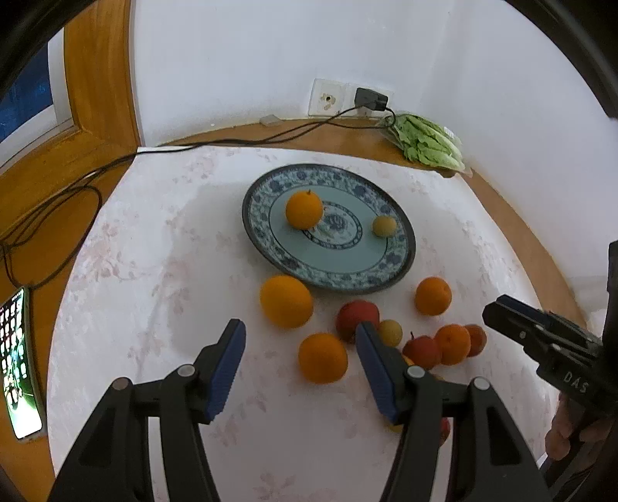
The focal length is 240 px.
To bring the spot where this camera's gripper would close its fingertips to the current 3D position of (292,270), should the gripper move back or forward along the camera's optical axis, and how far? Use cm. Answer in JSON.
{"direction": "forward", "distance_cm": 5.2}

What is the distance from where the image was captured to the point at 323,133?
15.26 inches

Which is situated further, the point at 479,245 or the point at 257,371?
the point at 479,245

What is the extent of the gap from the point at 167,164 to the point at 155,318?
0.219 meters

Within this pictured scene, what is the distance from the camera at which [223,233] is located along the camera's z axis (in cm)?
20.8

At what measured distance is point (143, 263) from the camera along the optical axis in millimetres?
174

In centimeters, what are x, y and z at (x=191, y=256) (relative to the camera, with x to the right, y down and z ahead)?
(-9.1, -0.6, 18.7)

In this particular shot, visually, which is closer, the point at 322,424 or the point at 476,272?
the point at 322,424

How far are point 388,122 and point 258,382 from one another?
49.4cm

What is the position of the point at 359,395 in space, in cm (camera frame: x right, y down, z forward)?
(4.3, 9.3, 14.5)

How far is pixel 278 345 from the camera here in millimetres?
158

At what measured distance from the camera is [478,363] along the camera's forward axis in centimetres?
17.0

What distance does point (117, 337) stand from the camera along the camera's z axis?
0.435ft

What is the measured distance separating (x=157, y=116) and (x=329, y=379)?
0.405 meters

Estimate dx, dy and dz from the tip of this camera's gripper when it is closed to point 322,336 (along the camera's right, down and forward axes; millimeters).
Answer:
(15, 10, 13)

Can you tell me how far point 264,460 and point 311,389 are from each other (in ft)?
0.195

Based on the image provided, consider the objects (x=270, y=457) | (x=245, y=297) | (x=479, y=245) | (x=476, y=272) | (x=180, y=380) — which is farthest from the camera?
(x=479, y=245)

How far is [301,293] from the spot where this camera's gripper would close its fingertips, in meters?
0.030

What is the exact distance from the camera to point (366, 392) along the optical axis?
147 mm

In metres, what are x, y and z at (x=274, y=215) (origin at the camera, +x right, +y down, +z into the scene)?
(-0.024, -0.047, 0.224)

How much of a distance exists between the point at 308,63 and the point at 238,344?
0.471 metres

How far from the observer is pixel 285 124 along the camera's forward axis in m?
0.391

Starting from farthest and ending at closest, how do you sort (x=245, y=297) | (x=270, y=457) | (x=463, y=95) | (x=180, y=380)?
(x=463, y=95)
(x=245, y=297)
(x=270, y=457)
(x=180, y=380)

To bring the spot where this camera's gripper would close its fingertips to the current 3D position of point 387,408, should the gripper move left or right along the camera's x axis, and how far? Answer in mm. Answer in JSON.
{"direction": "right", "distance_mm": 31}

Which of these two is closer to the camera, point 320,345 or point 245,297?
point 320,345

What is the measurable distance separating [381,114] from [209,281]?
23.45 inches

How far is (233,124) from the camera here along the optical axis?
35.9 centimetres
